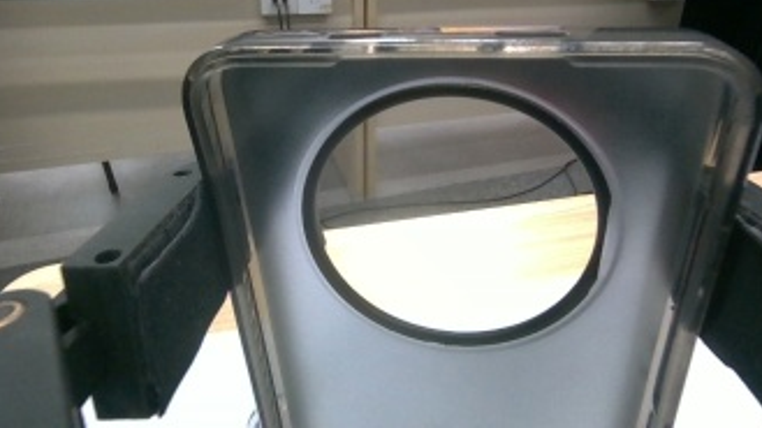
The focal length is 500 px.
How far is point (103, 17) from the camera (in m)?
1.111
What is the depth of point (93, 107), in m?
1.182
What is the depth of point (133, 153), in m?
1.256
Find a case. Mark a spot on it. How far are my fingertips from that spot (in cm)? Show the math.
Where the fingertips would meet: at (440, 179), depth ≈ 11.2 cm
Case: at (647, 96), depth ≈ 6.7 cm
Forward = object depth - fingertip depth = 6.7 - 11.2 = -4.5 cm
Right of the fingertips ≈ 2.3 cm
Down from the fingertips ≈ -1.4 cm
Total distance = √(forward² + right² + down²) = √((-4.5)² + 2.3² + (-1.4)²) = 5.2 cm
